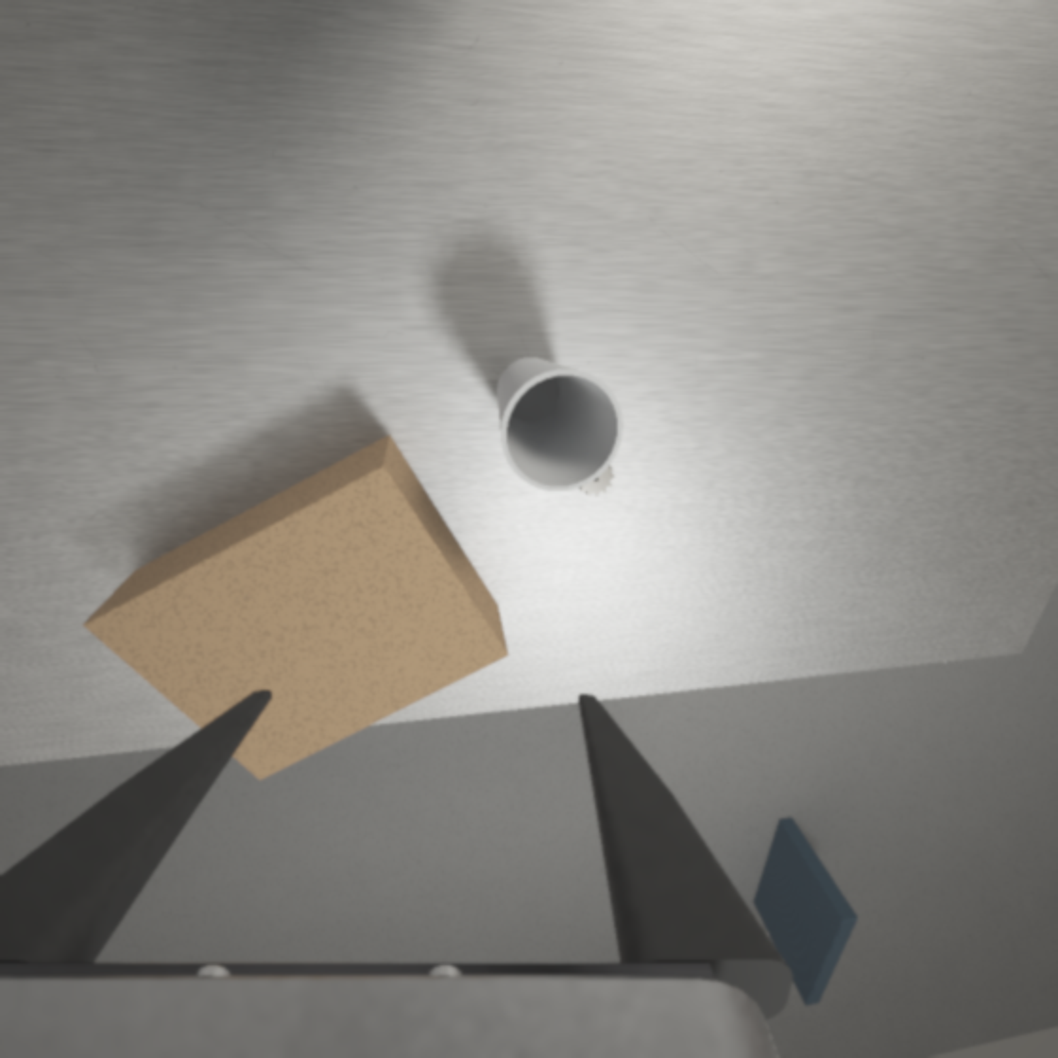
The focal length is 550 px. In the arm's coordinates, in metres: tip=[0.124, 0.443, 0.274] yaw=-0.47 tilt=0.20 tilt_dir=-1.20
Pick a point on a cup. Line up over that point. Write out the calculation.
Cup: pixel (556, 424)
Going straight down, the gripper lands at: (427, 438)
Error right in the image ≈ 0.093 m
Error up in the image ≈ 0.016 m
Image right, in the arm's axes = (cos(yaw), sin(yaw)) = (cos(-0.47), sin(-0.47)) = (0.892, -0.453)
Image up, in the arm's axes = (-sin(yaw), cos(yaw)) = (0.453, 0.892)
Move = error right × image right + error up × image up = 0.093 × (0.892, -0.453) + 0.016 × (0.453, 0.892) = (0.090, -0.028) m
Goal = tip + move = (0.124, 0.443) + (0.090, -0.028) = (0.214, 0.415) m
Length of the move = √(0.090² + (-0.028)²) = 0.094 m
Lined up already (within 0.02 m)? 0.094 ≥ 0.02, so no
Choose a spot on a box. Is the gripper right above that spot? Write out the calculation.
Box: pixel (310, 611)
Going straight down, the gripper lands at: (427, 438)
Error right in the image ≈ -0.085 m
Error up in the image ≈ -0.100 m
Image right, in the arm's axes = (cos(yaw), sin(yaw)) = (cos(-0.47), sin(-0.47)) = (0.892, -0.453)
Image up, in the arm's axes = (-sin(yaw), cos(yaw)) = (0.453, 0.892)
Move = error right × image right + error up × image up = -0.085 × (0.892, -0.453) + (-0.100) × (0.453, 0.892) = (-0.121, -0.051) m
Goal = tip + move = (0.124, 0.443) + (-0.121, -0.051) = (0.003, 0.392) m
Length of the move = √((-0.121)² + (-0.051)²) = 0.131 m
Lined up (within 0.02 m)? 0.131 ≥ 0.02, so no
